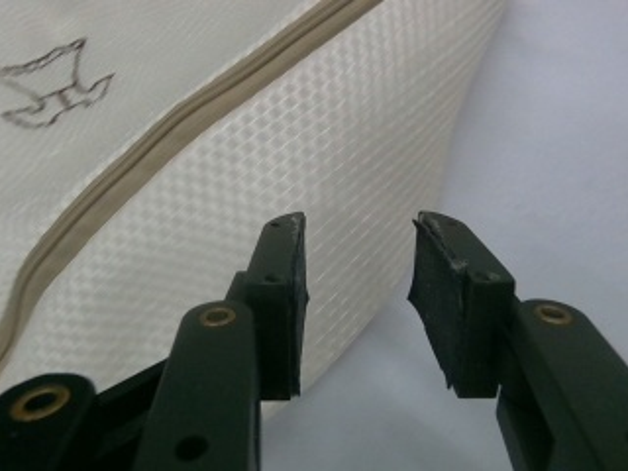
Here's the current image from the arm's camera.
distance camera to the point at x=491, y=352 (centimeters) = 7.4
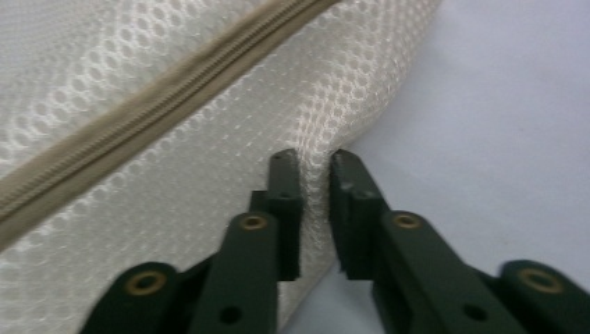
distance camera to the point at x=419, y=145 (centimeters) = 11.8
